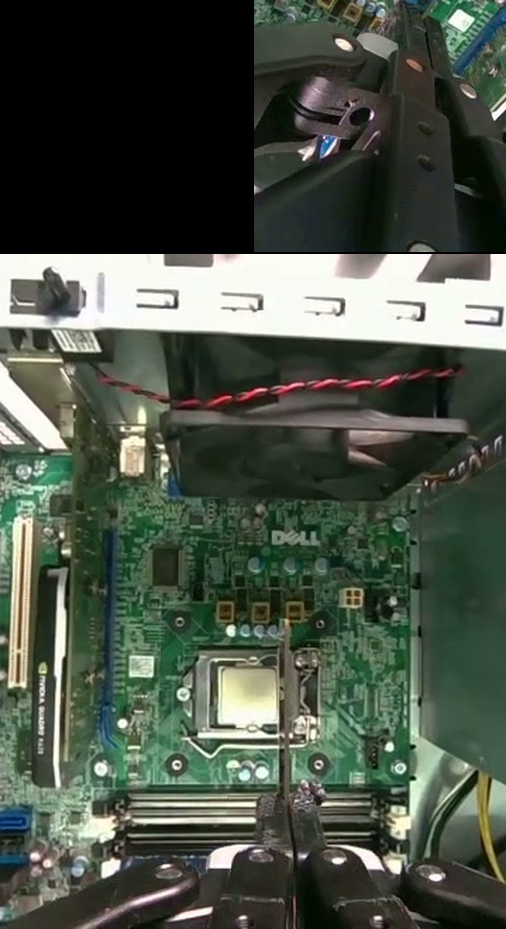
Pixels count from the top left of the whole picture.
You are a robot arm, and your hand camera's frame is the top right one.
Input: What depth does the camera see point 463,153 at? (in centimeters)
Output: 11.0 cm
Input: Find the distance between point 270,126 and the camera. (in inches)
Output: 4.4 in
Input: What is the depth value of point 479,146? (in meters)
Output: 0.106 m
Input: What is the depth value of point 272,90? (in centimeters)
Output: 10.1 cm
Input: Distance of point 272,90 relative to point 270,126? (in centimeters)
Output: 1.2 cm
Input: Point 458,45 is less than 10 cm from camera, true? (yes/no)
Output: No
